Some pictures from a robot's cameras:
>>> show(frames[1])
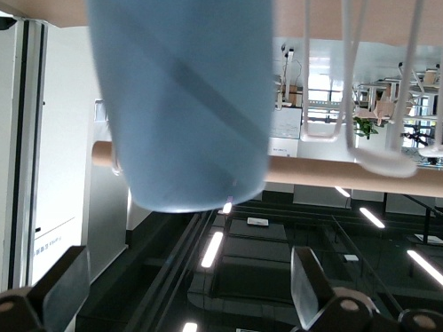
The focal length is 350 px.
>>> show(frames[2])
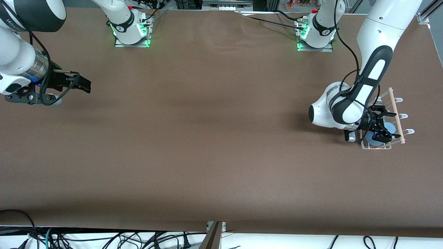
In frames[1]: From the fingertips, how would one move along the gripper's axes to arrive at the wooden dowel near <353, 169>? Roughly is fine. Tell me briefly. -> 80mm right, 38mm up and 10mm forward, relative to the hand.
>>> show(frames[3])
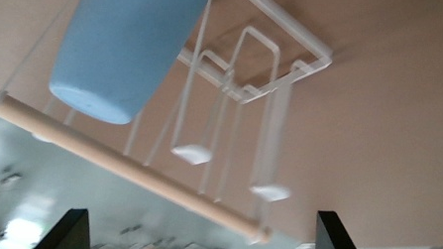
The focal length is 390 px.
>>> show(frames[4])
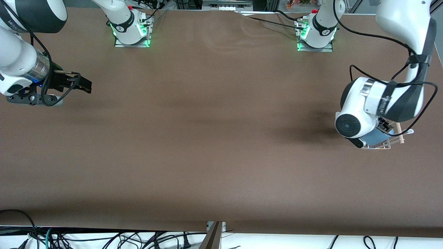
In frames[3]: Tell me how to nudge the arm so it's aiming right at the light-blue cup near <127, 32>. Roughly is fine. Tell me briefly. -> 48mm left and 80mm up, then it's aligned.
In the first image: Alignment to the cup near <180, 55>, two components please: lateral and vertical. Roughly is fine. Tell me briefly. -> 0mm left and 88mm up in the gripper's own frame.
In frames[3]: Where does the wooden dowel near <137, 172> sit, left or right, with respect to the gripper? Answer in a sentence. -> It's left for the wooden dowel near <137, 172>.
